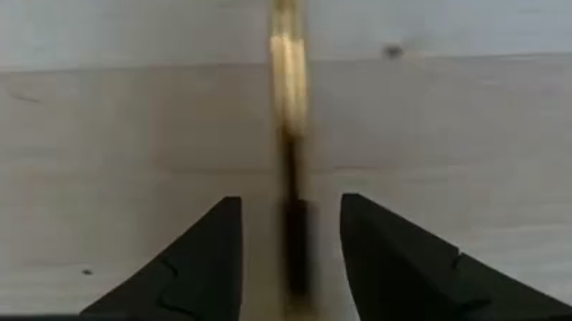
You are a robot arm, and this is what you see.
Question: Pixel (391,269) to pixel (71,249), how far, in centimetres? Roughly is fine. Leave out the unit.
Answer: 8

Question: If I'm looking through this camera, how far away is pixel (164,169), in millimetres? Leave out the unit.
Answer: 111

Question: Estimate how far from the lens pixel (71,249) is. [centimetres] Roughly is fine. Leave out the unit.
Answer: 11

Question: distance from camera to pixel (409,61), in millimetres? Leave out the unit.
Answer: 116

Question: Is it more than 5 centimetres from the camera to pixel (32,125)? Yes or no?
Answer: yes

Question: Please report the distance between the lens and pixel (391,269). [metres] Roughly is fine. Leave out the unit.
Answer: 0.08

